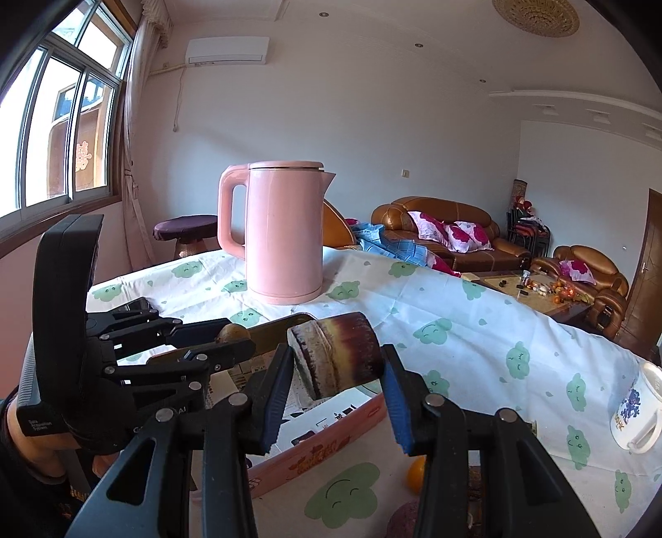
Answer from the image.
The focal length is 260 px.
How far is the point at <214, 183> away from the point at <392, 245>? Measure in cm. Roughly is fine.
174 centimeters

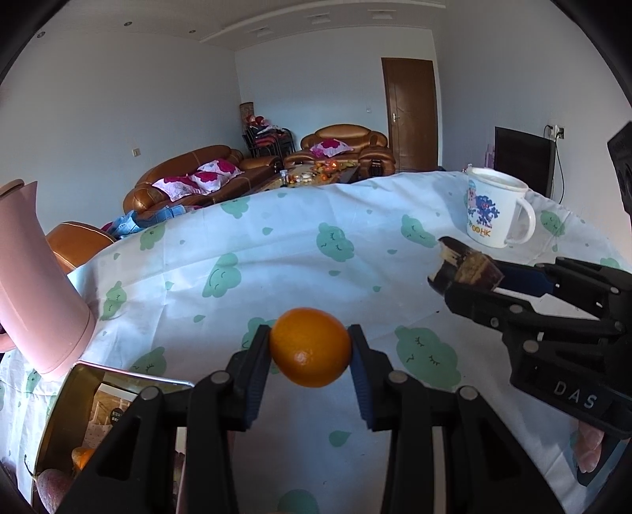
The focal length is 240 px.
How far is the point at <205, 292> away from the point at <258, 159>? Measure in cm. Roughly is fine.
335 centimeters

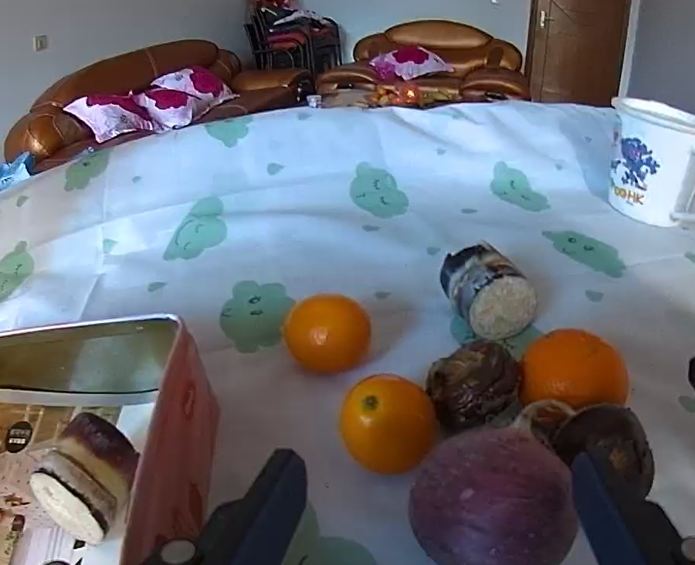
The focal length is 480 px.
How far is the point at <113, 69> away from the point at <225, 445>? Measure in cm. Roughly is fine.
299 centimeters

